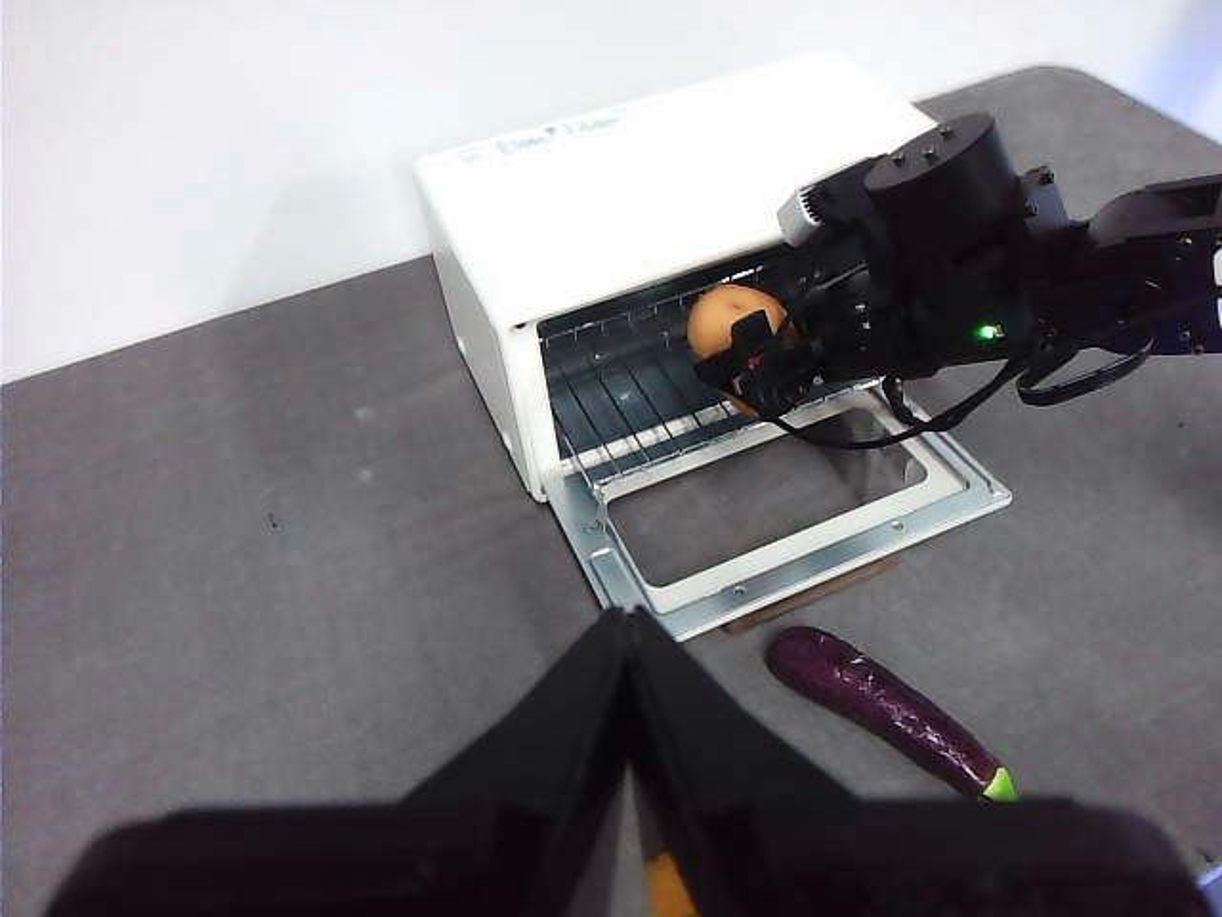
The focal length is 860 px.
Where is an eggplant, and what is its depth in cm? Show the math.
Pixel: (888, 705)
Edges: (879, 739), (909, 688)
Apparent span = sqrt((909 - 879)^2 + (739 - 688)^2) = 59 px
Physical span: about 3.6 cm
Distance = focal length * physical span / apparent span = 860 * 3.6 / 59 = 52.5 cm
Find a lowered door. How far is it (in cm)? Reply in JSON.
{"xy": [802, 553], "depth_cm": 58.0}
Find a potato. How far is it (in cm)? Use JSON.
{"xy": [718, 316], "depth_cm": 53.8}
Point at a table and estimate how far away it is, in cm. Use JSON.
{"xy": [249, 574], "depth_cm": 64.8}
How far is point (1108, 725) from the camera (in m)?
0.540
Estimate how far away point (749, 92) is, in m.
0.656
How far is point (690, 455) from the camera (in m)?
0.664
